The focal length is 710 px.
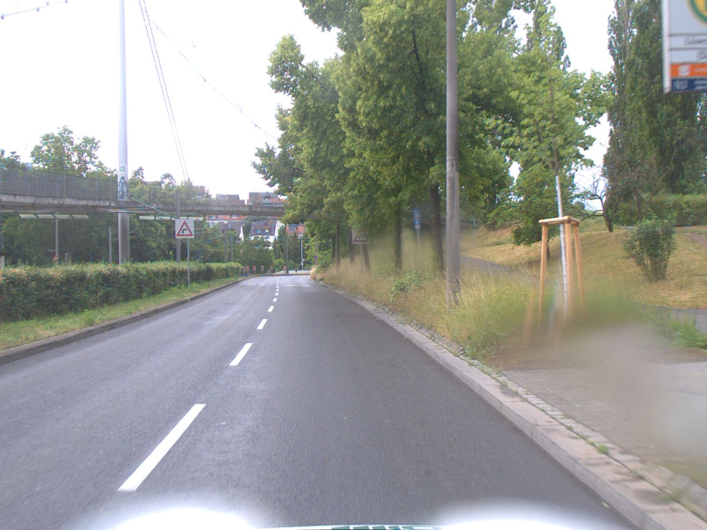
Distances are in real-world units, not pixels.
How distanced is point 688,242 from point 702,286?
8901 mm

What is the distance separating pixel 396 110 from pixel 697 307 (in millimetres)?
8773

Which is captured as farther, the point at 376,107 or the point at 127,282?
the point at 127,282

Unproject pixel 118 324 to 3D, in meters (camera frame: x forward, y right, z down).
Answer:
(16.61, -5.49, 1.32)

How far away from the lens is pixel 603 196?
36.9 meters

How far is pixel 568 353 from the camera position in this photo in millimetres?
10261

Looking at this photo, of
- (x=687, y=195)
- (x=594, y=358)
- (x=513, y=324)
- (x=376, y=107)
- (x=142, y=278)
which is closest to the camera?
(x=594, y=358)

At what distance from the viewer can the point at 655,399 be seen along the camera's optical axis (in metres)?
7.12

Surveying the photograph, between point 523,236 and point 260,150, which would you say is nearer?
point 523,236

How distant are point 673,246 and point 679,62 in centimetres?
2435

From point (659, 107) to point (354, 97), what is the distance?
3462 cm

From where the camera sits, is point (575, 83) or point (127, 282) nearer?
point (575, 83)

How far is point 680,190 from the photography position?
47.5 metres

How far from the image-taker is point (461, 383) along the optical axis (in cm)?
928

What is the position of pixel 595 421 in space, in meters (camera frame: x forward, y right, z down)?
(6.36, 2.15, 1.33)

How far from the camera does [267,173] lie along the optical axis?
43759 mm

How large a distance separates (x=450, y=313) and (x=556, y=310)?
206 cm

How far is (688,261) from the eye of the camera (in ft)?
79.2

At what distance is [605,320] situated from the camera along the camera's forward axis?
1213cm

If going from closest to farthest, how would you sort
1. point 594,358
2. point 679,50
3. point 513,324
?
1. point 679,50
2. point 594,358
3. point 513,324

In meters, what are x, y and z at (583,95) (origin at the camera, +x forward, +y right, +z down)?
(11.32, 3.65, -2.57)

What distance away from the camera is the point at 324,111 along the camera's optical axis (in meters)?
28.9

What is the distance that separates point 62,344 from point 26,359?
6.40 ft
